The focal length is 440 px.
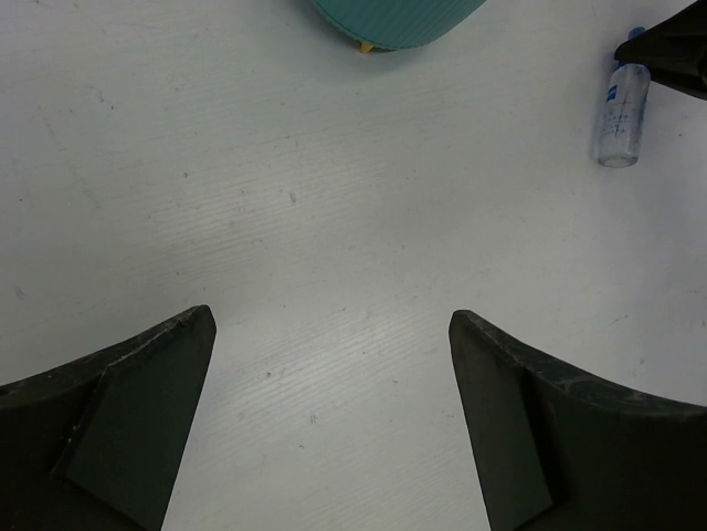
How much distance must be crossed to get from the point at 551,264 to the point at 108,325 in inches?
13.52

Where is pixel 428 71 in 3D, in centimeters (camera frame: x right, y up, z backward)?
(6.4, 15.4, -33.5)

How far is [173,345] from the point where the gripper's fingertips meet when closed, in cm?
5.2

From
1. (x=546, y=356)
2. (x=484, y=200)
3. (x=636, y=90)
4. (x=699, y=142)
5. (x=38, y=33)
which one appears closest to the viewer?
(x=546, y=356)

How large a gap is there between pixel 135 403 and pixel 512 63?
38.6cm

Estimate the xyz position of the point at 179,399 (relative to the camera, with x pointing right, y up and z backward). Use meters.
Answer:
(-0.047, -0.037, -0.122)

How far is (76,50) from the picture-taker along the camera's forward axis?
0.820 ft

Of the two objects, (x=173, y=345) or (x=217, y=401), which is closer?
(x=173, y=345)

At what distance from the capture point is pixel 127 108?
259 millimetres

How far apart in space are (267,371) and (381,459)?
109 millimetres

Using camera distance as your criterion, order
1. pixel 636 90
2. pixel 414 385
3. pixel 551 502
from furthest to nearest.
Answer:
1. pixel 636 90
2. pixel 414 385
3. pixel 551 502

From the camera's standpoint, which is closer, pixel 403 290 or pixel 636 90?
pixel 403 290

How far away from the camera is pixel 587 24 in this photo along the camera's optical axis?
0.40m

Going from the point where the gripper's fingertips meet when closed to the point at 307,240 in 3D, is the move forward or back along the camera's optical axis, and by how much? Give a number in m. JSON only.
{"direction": "forward", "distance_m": 0.148}

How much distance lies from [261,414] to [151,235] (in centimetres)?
13.3

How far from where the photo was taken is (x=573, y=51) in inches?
15.39

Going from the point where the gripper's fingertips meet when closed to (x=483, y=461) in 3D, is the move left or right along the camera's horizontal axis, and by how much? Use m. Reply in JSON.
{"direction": "right", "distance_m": 0.042}

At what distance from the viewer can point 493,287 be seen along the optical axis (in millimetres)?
353

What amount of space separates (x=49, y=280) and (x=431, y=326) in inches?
9.92

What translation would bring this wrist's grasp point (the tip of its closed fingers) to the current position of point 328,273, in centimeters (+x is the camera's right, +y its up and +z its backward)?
(-0.6, 1.4, -15.3)

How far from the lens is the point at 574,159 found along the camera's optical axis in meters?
0.39

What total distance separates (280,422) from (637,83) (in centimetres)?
41.4

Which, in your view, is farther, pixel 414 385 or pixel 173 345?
pixel 414 385

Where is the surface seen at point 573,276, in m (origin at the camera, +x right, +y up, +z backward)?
(0.204, -0.006, -0.385)

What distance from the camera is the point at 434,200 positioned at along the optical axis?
33.4 cm

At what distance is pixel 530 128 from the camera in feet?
1.22

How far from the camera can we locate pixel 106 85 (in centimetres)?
25.5
